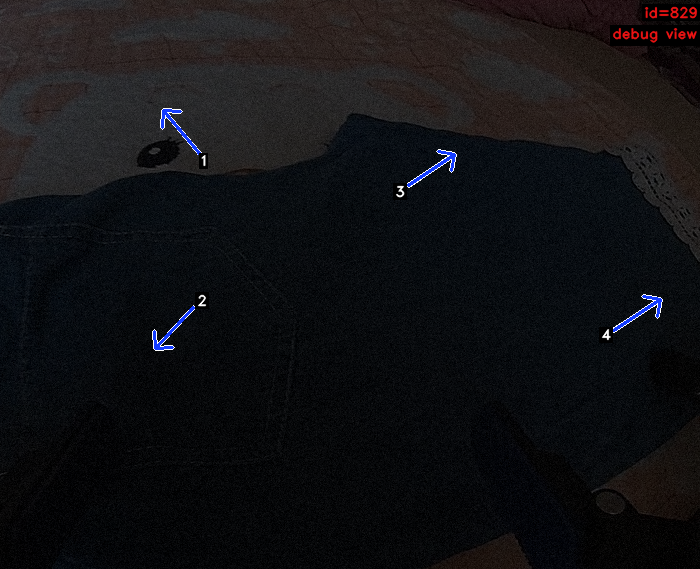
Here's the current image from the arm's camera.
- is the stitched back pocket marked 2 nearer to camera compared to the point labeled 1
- Yes.
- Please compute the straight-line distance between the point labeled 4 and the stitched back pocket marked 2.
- Roughly 26.4 centimeters.
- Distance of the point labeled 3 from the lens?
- Roughly 23.8 centimeters.
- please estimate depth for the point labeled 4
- Roughly 21.8 centimeters.
